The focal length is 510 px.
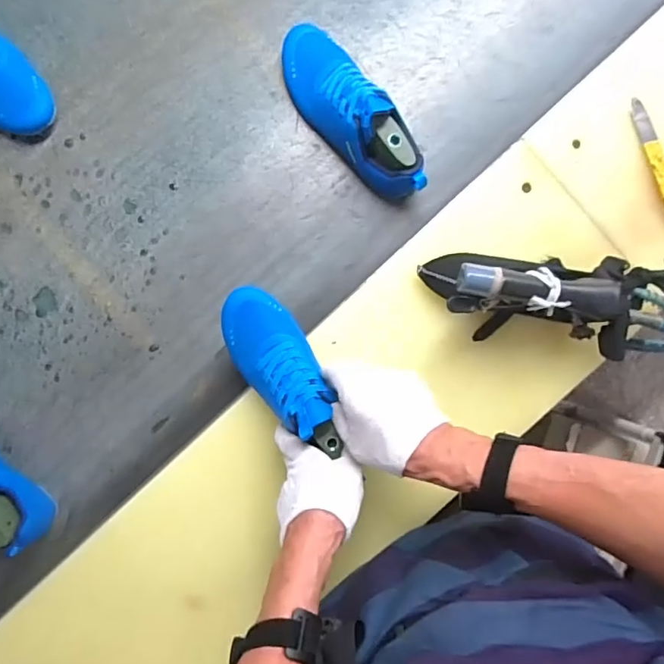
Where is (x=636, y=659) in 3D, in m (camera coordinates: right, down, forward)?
(0.165, 0.177, 0.269)

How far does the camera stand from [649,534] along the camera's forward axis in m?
0.342

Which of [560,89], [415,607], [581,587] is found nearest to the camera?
[581,587]

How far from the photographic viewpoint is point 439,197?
2.185 feet

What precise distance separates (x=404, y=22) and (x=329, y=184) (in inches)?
9.19

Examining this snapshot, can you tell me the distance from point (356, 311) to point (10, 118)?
494 millimetres

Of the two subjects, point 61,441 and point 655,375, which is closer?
point 61,441

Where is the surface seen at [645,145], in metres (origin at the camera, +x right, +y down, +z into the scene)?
(0.380, -0.225, 0.618)

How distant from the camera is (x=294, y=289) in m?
0.678

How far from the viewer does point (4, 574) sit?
2.222 feet

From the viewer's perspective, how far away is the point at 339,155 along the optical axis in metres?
0.667

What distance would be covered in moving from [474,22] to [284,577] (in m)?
0.697

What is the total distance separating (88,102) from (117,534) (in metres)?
0.538

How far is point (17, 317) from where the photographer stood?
0.666 metres

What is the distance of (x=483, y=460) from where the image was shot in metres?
0.430

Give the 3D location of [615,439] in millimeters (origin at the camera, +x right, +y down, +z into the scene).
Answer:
(638, 242, 1134)

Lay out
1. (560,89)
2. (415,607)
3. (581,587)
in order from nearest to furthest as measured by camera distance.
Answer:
(581,587), (415,607), (560,89)

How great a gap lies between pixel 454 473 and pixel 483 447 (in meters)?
0.035

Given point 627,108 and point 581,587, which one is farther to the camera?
point 627,108

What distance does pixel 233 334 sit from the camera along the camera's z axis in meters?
0.573

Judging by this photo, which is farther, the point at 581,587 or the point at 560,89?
the point at 560,89

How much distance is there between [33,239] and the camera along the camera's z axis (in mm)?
664

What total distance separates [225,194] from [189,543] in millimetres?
446
